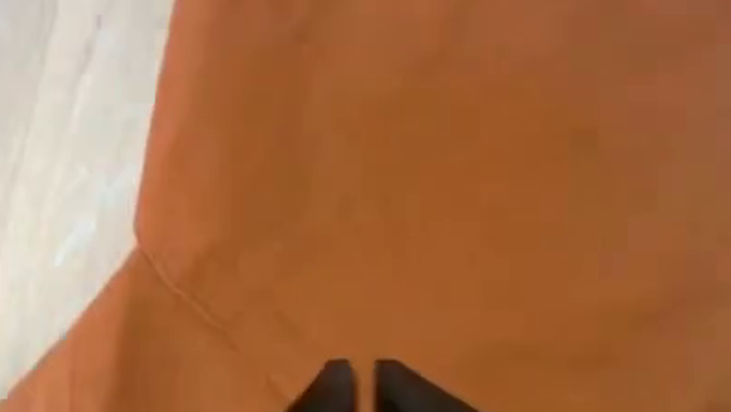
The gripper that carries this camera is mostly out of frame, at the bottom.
> To get my fingers lined up with the cloth near 517,176, which way and how far do I move sideways?
A. right: 4.4 cm B. left: 4.4 cm
A
> How much further along its pointing direction must the tool tip go to reach the level of the cloth near 517,176?
A. 13.2 cm B. 19.7 cm C. 5.9 cm D. 8.8 cm
C
